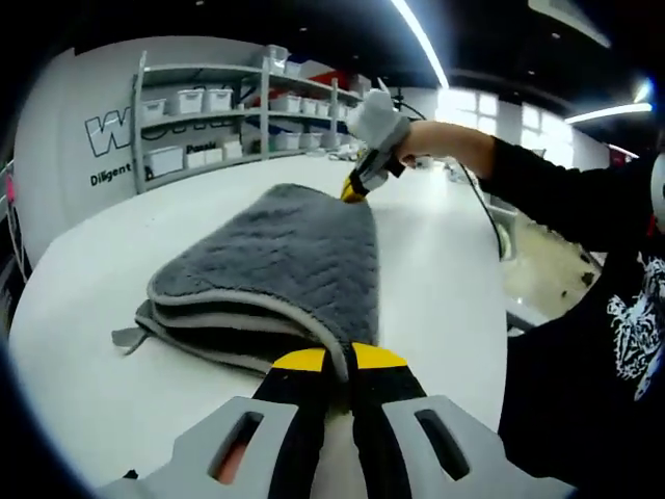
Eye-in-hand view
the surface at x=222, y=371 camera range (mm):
111
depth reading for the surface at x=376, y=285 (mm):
185
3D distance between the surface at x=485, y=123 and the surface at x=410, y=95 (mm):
2091
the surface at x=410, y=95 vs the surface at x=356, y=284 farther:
surface at x=410, y=95
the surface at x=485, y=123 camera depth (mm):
3895
